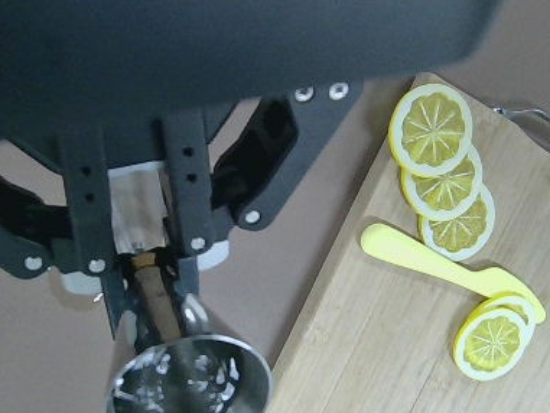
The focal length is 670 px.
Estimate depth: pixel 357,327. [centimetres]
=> Approximately 46.0 centimetres
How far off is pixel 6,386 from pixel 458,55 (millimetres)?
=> Approximately 387 millimetres
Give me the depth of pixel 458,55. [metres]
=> Approximately 0.083 metres
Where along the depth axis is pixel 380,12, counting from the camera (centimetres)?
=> Approximately 7.5 centimetres
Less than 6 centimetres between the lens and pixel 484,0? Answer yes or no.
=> No
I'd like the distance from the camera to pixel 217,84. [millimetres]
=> Approximately 75 millimetres
